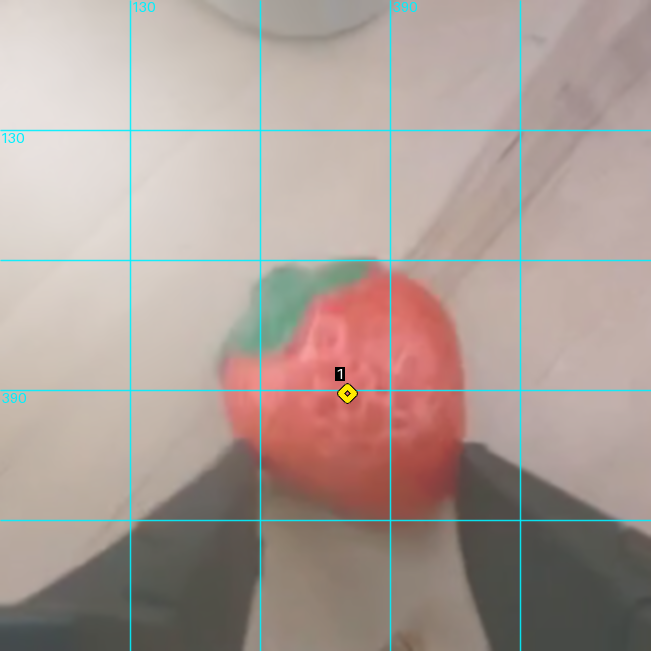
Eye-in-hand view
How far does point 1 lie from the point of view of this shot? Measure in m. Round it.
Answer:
around 0.10 m
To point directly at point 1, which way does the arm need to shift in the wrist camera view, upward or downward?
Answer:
up
